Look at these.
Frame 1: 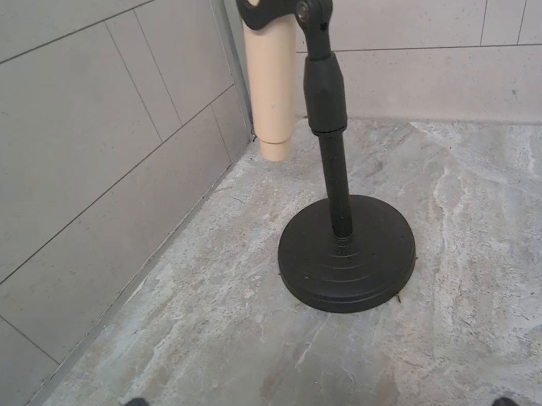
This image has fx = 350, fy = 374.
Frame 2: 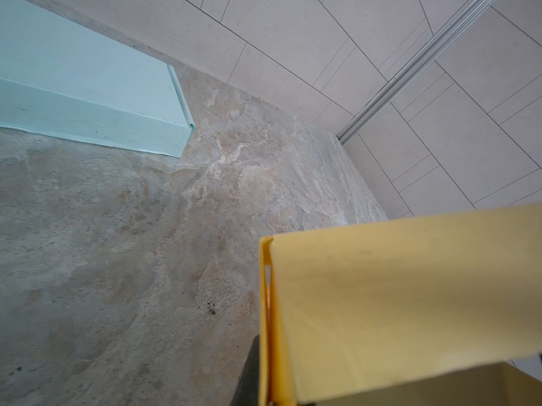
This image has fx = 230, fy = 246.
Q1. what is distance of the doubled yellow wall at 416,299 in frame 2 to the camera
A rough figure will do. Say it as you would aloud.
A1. Six centimetres

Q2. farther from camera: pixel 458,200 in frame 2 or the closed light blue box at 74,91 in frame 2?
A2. Pixel 458,200 in frame 2

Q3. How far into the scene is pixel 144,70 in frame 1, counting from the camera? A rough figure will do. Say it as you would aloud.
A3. Thirty-nine centimetres

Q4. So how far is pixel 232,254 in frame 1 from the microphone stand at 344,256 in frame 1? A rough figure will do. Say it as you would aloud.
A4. Eleven centimetres

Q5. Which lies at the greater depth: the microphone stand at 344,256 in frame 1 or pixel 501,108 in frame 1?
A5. Pixel 501,108 in frame 1

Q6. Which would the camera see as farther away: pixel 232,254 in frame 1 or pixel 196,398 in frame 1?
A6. Pixel 232,254 in frame 1

